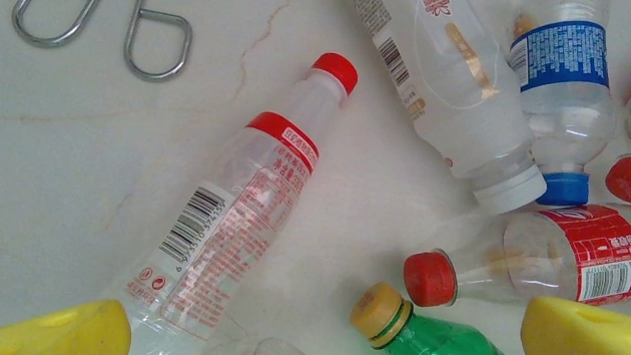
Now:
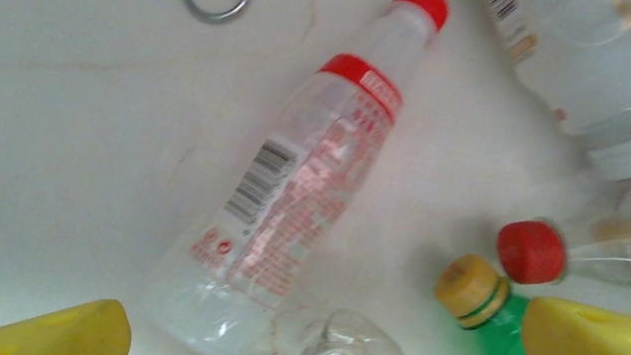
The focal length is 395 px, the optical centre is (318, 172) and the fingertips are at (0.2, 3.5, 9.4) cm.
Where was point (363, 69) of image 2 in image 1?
[283, 126]
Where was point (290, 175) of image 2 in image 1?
[219, 218]
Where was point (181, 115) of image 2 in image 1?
[119, 165]
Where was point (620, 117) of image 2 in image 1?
[491, 164]
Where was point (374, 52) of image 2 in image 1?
[293, 111]
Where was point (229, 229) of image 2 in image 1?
[163, 266]
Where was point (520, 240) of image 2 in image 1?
[419, 269]
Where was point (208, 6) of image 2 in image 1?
[148, 66]
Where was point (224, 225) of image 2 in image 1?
[159, 263]
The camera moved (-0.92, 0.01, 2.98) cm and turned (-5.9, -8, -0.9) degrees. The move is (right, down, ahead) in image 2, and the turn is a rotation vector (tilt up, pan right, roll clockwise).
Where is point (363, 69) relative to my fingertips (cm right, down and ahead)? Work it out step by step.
Match in image 1: (283, 126)
Lens distortion: small
Without the rotation = (283, 126) rotated by (5.9, 8, 0.9) degrees = (339, 84)
Parallax in x = 339 - 363 = -24 px
Pixels from centre = 339 - 318 = 21 px
Depth = (focal length · move right - pixels from centre · move ahead) / parallax = (395 · (-0.92) - 21 · 2.98) / (-24) = (-363.4 - 62.58) / (-24) = -425.98 / (-24) = 17.7 cm
Right of the camera = (x - centre x) · depth / focal length = (363 - 318) · 17.7 / 395 = 2.0 cm
Down from the camera = (y - centre y) · depth / focal length = (69 - 172) · 17.7 / 395 = -4.6 cm
Offset = (right, down, depth) - fingertips = (2.0, -4.6, 17.7) - (0.2, 3.5, 9.4) = (1.8, -8.1, 8.3) cm
If I closed now, would that point be between the fingertips? no
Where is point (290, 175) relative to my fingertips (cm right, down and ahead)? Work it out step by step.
Match in image 1: (219, 218)
Lens distortion: small
Without the rotation = (219, 218) rotated by (5.9, 8, 0.9) degrees = (276, 175)
Parallax in x = 276 - 290 = -14 px
Pixels from centre = 276 - 318 = -42 px
Depth = (focal length · move right - pixels from centre · move ahead) / parallax = (395 · (-0.92) - (-42) · 2.98) / (-14) = (-363.4 - (-125.16)) / (-14) = -238.24 / (-14) = 17.0 cm
Right of the camera = (x - centre x) · depth / focal length = (290 - 318) · 17.0 / 395 = -1.2 cm
Down from the camera = (y - centre y) · depth / focal length = (175 - 172) · 17.0 / 395 = 0.1 cm
Offset = (right, down, depth) - fingertips = (-1.2, 0.1, 17.0) - (0.2, 3.5, 9.4) = (-1.4, -3.4, 7.6) cm
If I closed now, would that point be between the fingertips? no
